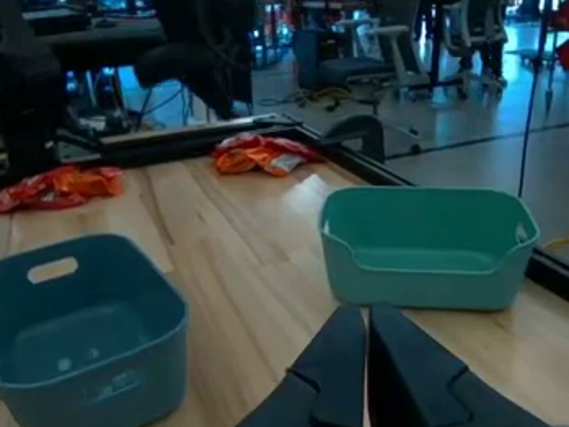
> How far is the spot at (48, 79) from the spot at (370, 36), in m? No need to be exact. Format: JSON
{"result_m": 3.2}
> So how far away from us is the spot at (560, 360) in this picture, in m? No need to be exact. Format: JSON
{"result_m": 0.3}
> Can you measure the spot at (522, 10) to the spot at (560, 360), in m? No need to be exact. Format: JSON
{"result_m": 4.4}
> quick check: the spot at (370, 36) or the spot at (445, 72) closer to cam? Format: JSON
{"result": "spot at (370, 36)"}
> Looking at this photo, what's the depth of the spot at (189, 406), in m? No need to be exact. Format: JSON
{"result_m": 0.3}
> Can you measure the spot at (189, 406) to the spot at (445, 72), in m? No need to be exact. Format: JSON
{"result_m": 4.4}
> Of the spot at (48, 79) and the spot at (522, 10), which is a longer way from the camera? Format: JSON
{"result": "spot at (522, 10)"}
